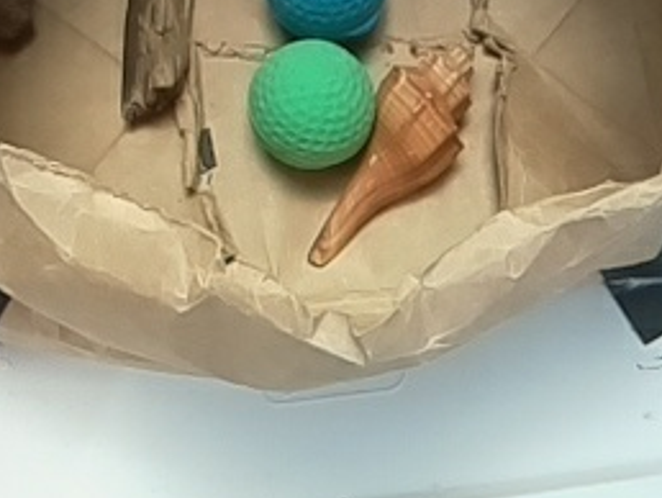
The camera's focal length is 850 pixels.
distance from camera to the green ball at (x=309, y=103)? 26.5 centimeters
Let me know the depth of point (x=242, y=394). 27.1 centimeters
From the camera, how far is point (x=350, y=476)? 26.7 centimeters
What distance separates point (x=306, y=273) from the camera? 28.4 centimeters
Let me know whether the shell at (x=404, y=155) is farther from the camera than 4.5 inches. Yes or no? Yes
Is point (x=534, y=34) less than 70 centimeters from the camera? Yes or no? Yes
